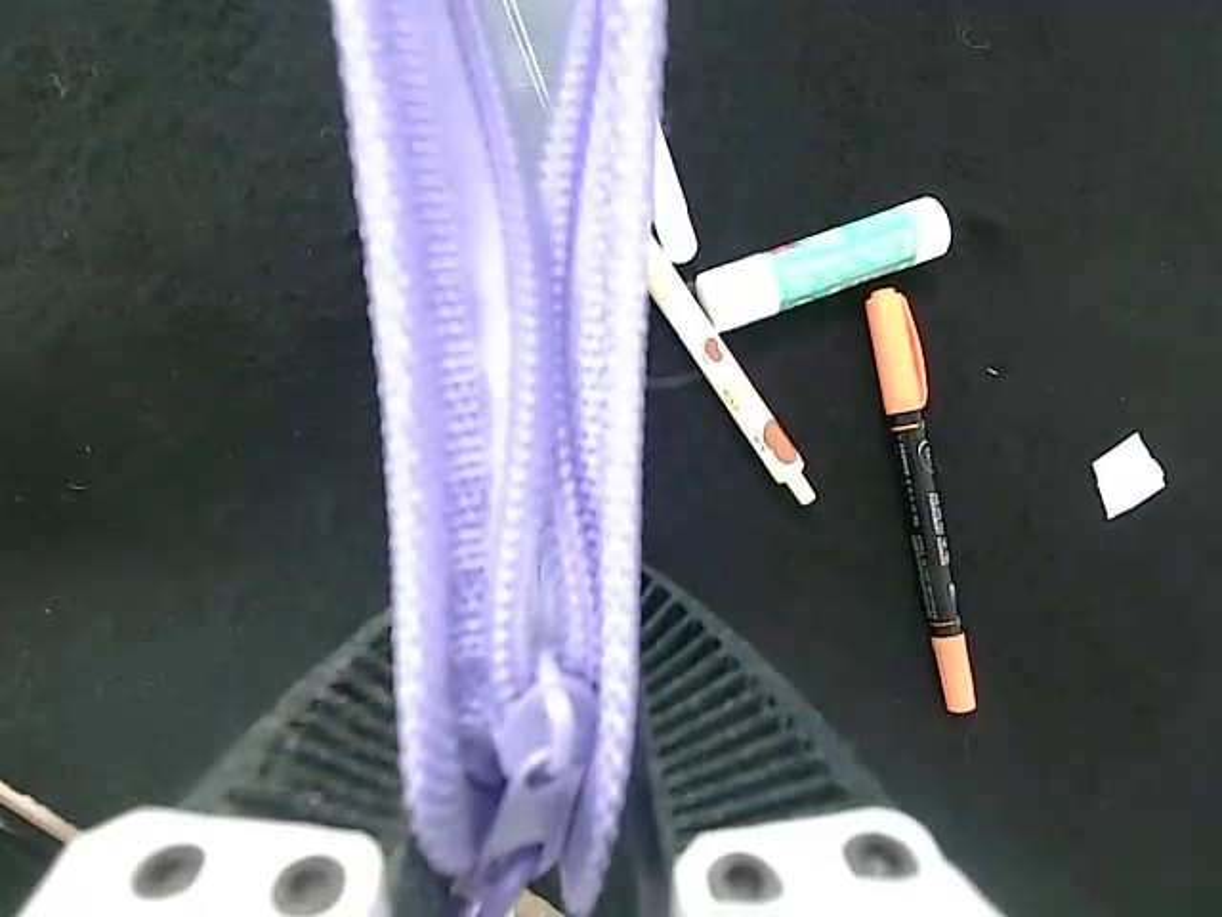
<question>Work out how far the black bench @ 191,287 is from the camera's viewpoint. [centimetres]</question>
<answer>26.2 centimetres</answer>
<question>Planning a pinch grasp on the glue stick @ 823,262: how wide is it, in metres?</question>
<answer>0.019 metres</answer>
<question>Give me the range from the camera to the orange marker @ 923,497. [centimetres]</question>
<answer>28.1 centimetres</answer>
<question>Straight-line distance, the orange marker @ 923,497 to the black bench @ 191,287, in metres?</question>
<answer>0.237 metres</answer>
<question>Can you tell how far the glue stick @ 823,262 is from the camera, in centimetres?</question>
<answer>26.8 centimetres</answer>
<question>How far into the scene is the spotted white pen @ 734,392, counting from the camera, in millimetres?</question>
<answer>274 millimetres</answer>
